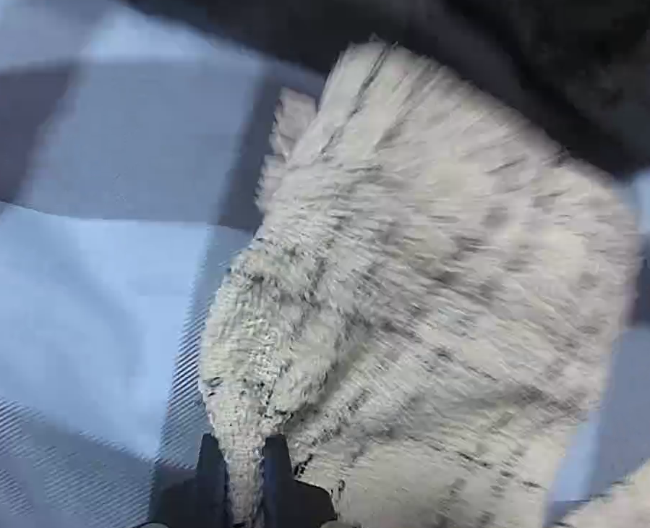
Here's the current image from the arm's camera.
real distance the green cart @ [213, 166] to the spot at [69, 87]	Not in frame
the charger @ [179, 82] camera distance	Not in view
proximity winner the cream jacket @ [422, 307] vs the spot at [174, 12]	The cream jacket @ [422, 307]
